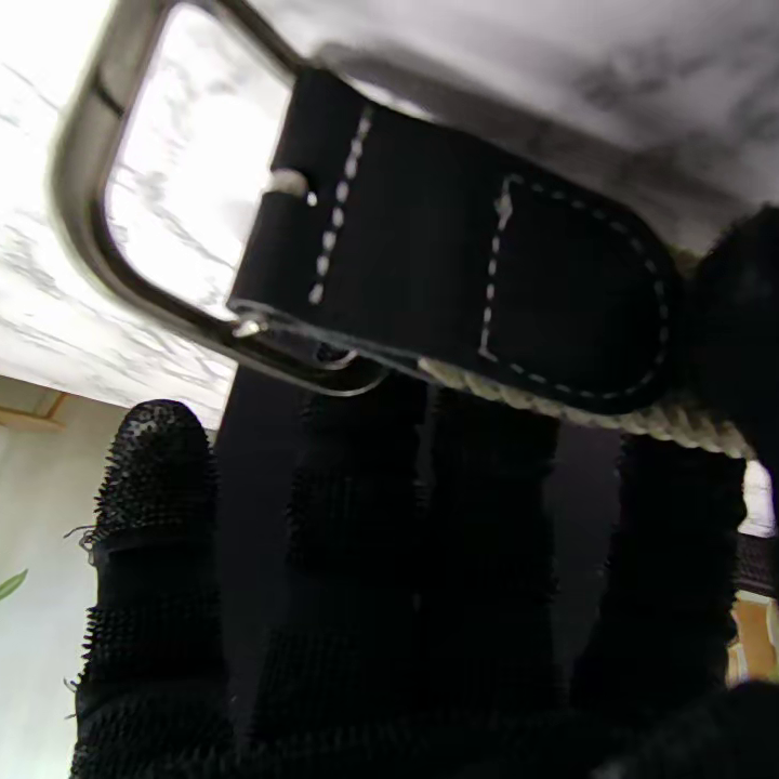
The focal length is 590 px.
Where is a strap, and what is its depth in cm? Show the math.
Pixel: (447, 258)
Endpoints: (275, 191), (674, 320)
Size in the image = √((674 - 275)² + (320 - 191)²) = 419 px
True size ≈ 5.7 cm
Depth = focal length × true size / size in the image = 590 × 5.7 / 419 = 8.0 cm
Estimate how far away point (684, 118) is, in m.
0.074
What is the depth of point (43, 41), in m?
0.084
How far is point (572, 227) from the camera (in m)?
0.083
